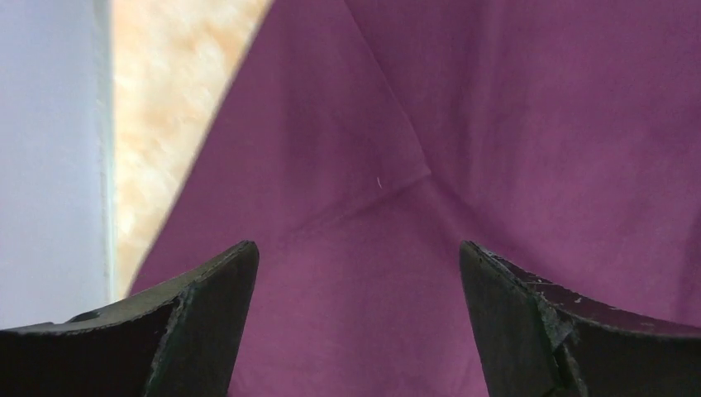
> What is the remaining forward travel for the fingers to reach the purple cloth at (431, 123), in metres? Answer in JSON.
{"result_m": 0.095}
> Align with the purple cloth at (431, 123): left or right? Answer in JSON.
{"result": "right"}
